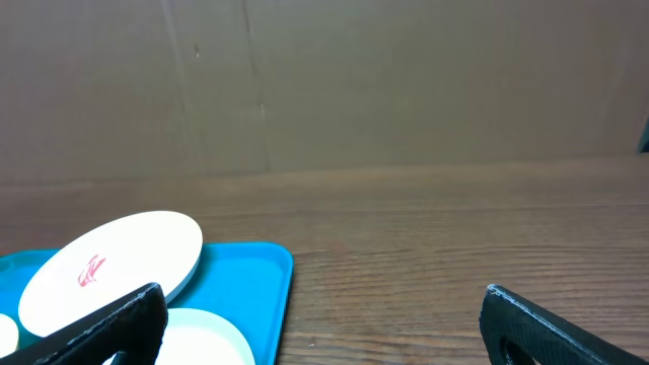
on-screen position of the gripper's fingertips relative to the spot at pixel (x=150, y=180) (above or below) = below
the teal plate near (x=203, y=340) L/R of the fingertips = left
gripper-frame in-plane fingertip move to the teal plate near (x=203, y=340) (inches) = left 4.2, then down 7.1
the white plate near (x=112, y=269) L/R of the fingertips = left
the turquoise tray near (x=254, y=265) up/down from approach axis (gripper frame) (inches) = down 7.2
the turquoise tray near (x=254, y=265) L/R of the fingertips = left
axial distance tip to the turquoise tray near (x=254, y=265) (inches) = 9.6
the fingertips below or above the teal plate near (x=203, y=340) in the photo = above
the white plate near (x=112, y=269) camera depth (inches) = 15.6
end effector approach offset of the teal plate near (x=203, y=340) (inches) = 5.3
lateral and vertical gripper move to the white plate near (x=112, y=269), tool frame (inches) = left 10.1, then down 7.5
